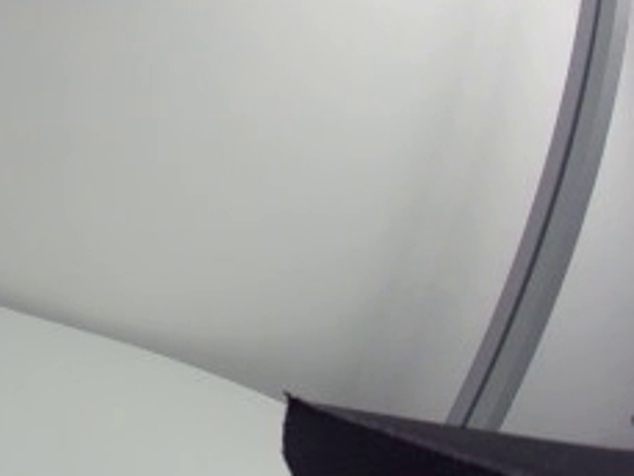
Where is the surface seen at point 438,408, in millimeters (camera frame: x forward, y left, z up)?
(1011, -214, -272)

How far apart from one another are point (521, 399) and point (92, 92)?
2.838ft

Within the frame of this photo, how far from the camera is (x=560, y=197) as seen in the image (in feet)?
2.318

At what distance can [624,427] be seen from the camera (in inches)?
48.28

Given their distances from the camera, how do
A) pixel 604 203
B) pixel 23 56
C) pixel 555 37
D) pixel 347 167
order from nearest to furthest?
pixel 23 56, pixel 347 167, pixel 555 37, pixel 604 203

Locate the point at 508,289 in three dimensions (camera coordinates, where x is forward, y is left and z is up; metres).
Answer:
(0.736, -0.234, -0.058)

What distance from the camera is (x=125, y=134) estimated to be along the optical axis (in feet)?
2.406

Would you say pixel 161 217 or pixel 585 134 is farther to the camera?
pixel 161 217

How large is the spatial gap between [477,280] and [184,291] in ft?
1.530

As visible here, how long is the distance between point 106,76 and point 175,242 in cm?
22.6

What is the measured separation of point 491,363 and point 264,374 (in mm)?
324

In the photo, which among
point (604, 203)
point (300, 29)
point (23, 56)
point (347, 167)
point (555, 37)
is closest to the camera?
point (23, 56)

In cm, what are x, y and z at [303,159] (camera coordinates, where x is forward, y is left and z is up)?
(82.8, 1.6, 10.2)

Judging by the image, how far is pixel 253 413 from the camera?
27.79 inches

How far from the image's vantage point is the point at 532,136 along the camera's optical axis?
0.972 metres

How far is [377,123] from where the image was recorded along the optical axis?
86.0 centimetres

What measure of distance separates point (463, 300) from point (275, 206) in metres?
0.355

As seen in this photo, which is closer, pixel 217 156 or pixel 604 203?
pixel 217 156

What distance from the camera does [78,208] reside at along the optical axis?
2.392 feet

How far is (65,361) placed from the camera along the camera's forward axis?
621 millimetres

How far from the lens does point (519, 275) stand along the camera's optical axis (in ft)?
2.390

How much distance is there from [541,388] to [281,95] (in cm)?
70.2
